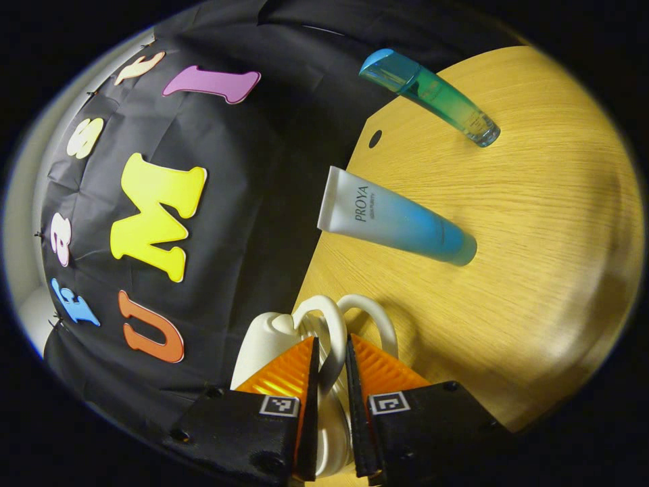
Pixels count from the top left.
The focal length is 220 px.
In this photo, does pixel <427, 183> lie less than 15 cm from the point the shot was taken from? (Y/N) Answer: N
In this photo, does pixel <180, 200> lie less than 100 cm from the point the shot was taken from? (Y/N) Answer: Y
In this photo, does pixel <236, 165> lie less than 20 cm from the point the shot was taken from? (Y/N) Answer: N
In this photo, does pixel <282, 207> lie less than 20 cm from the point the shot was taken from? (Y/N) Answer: N
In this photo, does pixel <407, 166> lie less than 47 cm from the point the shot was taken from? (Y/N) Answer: Y
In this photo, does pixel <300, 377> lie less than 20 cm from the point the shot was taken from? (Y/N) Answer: Y
